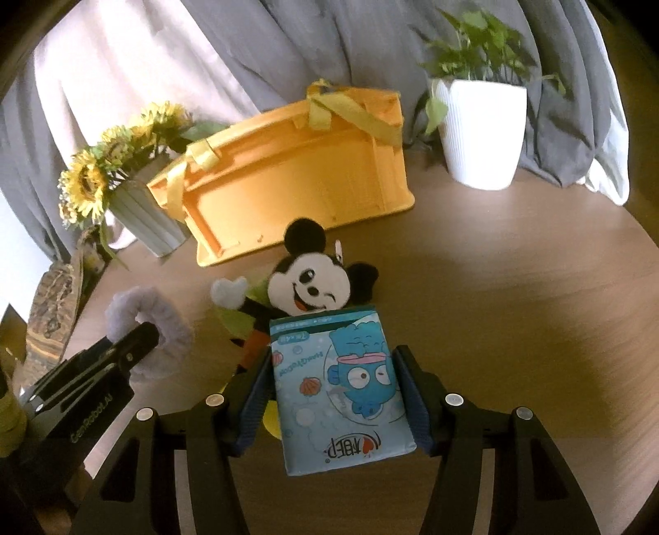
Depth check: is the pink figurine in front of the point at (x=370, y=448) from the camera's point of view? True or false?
Can't see any pink figurine
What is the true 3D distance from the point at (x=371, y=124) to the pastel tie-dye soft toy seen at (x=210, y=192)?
No pastel tie-dye soft toy in view
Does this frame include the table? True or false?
True
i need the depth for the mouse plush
0.175 metres
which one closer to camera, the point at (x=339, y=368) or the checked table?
No checked table visible
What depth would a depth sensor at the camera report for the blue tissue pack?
0.096 metres
